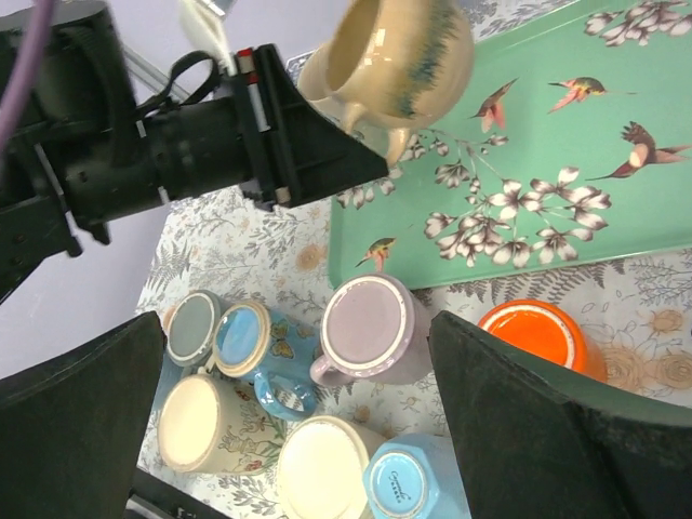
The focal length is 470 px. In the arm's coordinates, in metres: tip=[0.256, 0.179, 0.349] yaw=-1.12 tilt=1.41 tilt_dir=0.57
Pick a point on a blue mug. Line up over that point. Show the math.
Blue mug: at (265, 345)
Spot straight below the gripper: (550, 439)
Gap right in the image ≈ -0.220 m
Gap up in the image ≈ 0.099 m
Image right, in the arm's axes = (cos(yaw), sin(yaw)) = (cos(-1.12), sin(-1.12)) = (0.436, -0.900)
Image up, in the arm's axes = (-sin(yaw), cos(yaw)) = (0.900, 0.436)
Move = gap right · image right + gap up · image up = -0.220 · (0.436, -0.900) + 0.099 · (0.900, 0.436) = (-0.007, 0.241) m
New position = tip + move = (0.256, 0.179) + (-0.007, 0.241) = (0.249, 0.420) m
Distance to move = √((-0.007)² + 0.241²) = 0.241 m
Already lined up (within 0.02 m)? 0.241 ≥ 0.02, so no
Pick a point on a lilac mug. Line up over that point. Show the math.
Lilac mug: at (377, 318)
Spot straight below the gripper: (550, 439)
Gap right in the image ≈ -0.105 m
Gap up in the image ≈ 0.109 m
Image right, in the arm's axes = (cos(yaw), sin(yaw)) = (cos(-1.12), sin(-1.12)) = (0.436, -0.900)
Image up, in the arm's axes = (-sin(yaw), cos(yaw)) = (0.900, 0.436)
Move = gap right · image right + gap up · image up = -0.105 · (0.436, -0.900) + 0.109 · (0.900, 0.436) = (0.052, 0.142) m
New position = tip + move = (0.256, 0.179) + (0.052, 0.142) = (0.308, 0.321) m
Distance to move = √(0.052² + 0.142²) = 0.151 m
Already lined up (within 0.02 m)? 0.151 ≥ 0.02, so no
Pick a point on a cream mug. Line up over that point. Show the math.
Cream mug: at (217, 433)
Spot straight below the gripper: (550, 439)
Gap right in the image ≈ -0.286 m
Gap up in the image ≈ 0.020 m
Image right, in the arm's axes = (cos(yaw), sin(yaw)) = (cos(-1.12), sin(-1.12)) = (0.436, -0.900)
Image up, in the arm's axes = (-sin(yaw), cos(yaw)) = (0.900, 0.436)
Move = gap right · image right + gap up · image up = -0.286 · (0.436, -0.900) + 0.020 · (0.900, 0.436) = (-0.107, 0.266) m
New position = tip + move = (0.256, 0.179) + (-0.107, 0.266) = (0.149, 0.445) m
Distance to move = √((-0.107)² + 0.266²) = 0.287 m
Already lined up (within 0.02 m)? 0.287 ≥ 0.02, so no
